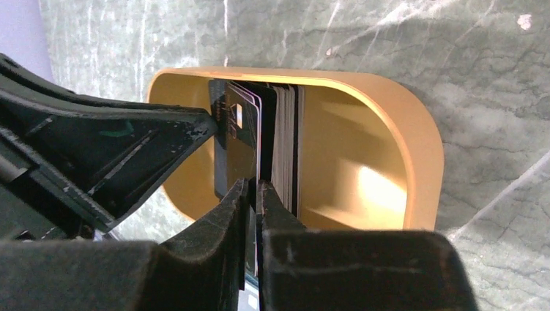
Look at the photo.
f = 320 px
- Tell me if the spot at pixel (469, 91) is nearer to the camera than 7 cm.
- no
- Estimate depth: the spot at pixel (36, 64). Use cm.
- about 55.3 cm
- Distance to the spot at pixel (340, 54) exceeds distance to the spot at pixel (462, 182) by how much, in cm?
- about 2.3 cm
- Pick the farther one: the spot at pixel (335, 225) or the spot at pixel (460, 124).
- the spot at pixel (335, 225)
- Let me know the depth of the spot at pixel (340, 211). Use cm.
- about 18.2 cm
